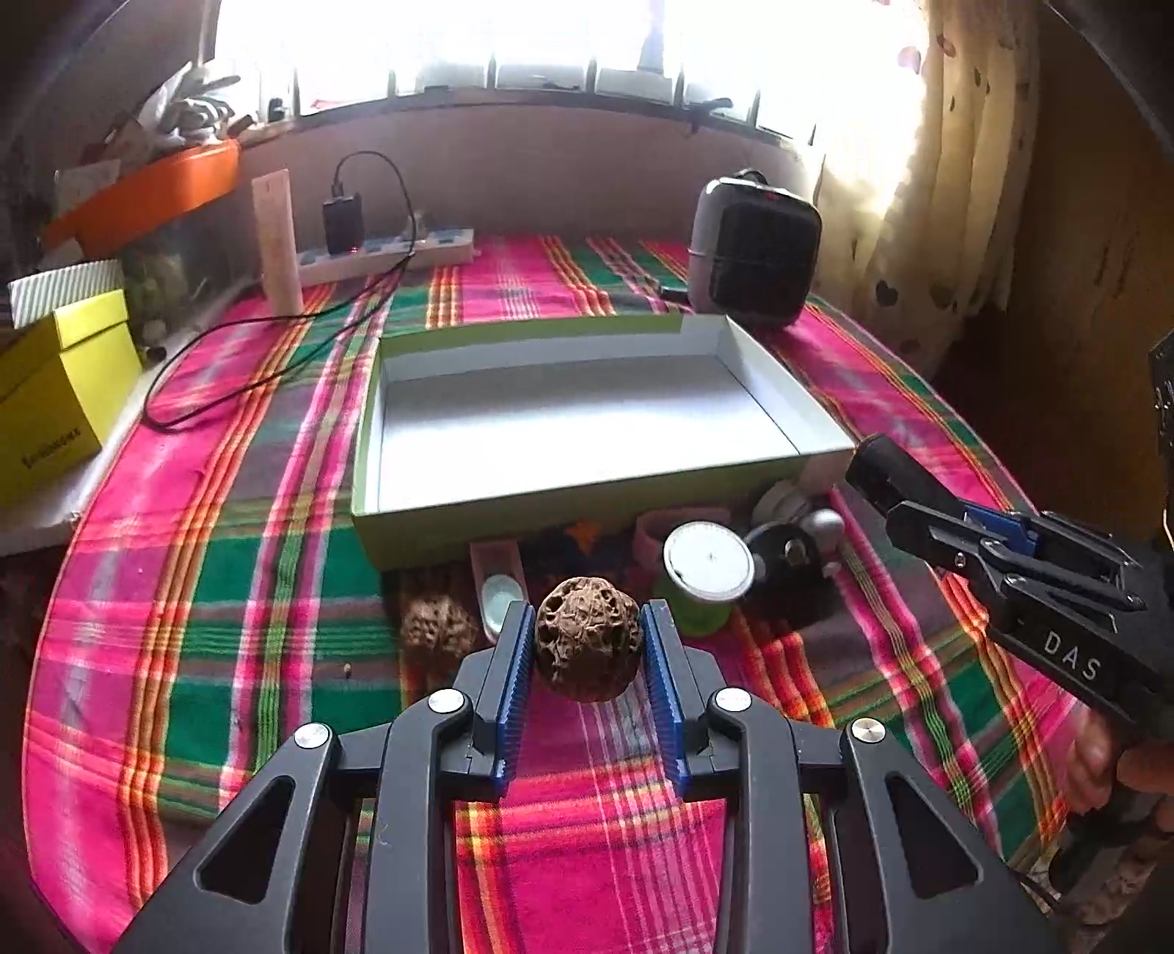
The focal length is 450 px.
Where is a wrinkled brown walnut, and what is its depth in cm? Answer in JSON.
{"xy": [588, 641], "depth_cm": 10.1}
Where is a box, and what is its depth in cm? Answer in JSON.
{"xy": [499, 428], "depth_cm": 24.0}
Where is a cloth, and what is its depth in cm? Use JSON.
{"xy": [218, 614], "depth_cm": 14.7}
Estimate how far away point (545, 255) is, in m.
0.48
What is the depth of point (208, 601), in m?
0.15
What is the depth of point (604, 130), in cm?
48.5
